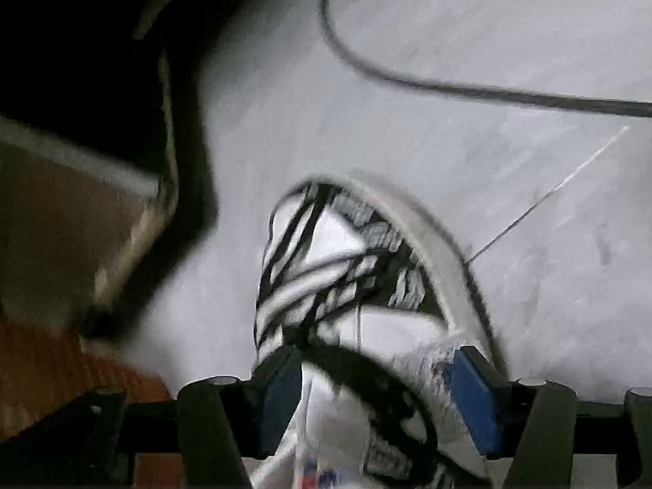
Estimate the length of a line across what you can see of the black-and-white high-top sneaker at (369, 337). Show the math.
Real size: about 11.8 cm
Edges: (256, 337), (485, 337)
Size in the image = 485 - 256 = 229 px
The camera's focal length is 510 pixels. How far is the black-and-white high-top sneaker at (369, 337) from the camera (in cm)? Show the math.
Depth = focal length * real size / size in the image = 510 * 11.8 / 229 = 26.3 cm
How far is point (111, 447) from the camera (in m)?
0.07
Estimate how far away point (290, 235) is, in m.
0.29
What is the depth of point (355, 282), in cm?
25.4
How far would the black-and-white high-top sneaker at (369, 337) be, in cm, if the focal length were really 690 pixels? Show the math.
Depth = focal length * real size / size in the image = 690 * 11.8 / 229 = 35.6 cm
